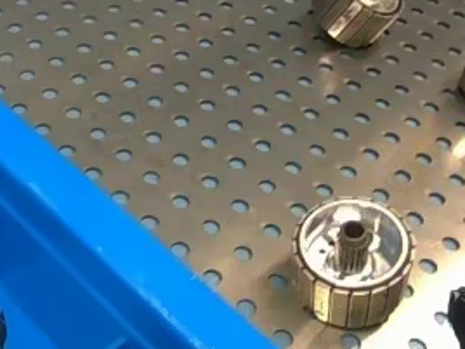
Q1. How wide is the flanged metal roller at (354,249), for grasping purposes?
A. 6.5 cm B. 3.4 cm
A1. B

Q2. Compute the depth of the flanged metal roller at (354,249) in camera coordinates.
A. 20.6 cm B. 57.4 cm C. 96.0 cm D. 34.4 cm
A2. A

